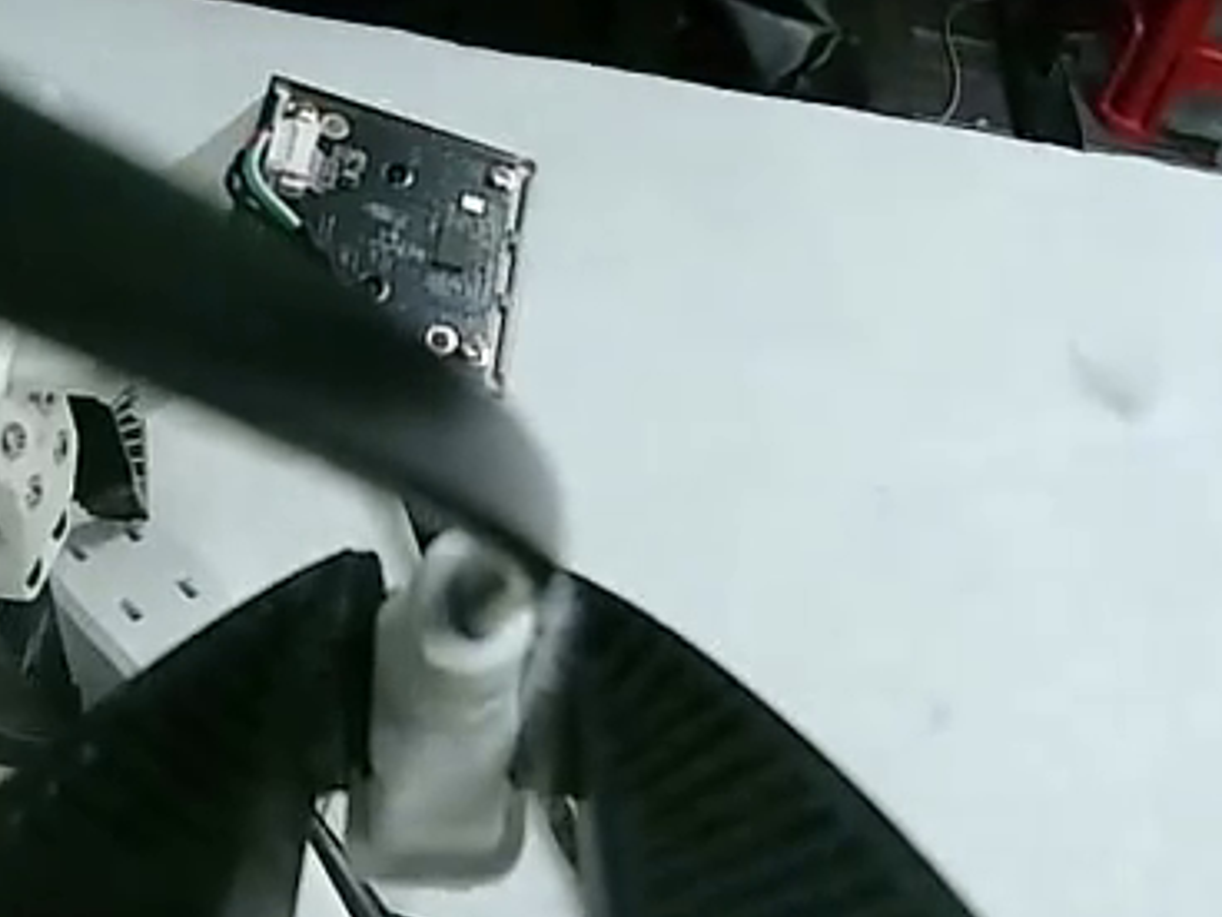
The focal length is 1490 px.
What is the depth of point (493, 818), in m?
0.131
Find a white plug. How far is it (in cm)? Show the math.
Location: (436, 719)
Edge pixels: (372, 698), (520, 719)
Span in pixels = sqrt((520 - 372)^2 + (719 - 698)^2) = 149 px
True span: about 1.3 cm
Distance from the camera = focal length * true span / span in pixels = 1490 * 1.3 / 149 = 13.0 cm
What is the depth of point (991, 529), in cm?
35.6
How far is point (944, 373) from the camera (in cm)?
39.7
